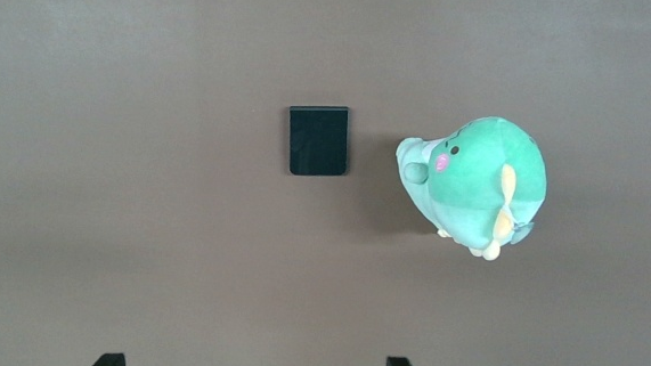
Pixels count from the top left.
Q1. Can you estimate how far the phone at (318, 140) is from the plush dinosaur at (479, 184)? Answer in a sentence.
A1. The estimated distance from the phone to the plush dinosaur is 223 mm.

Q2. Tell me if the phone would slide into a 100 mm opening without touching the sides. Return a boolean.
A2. true

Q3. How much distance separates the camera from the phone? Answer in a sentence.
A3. Relative to the camera, the phone sits at a depth of 559 mm.

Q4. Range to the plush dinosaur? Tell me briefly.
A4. The depth of the plush dinosaur is 389 mm.

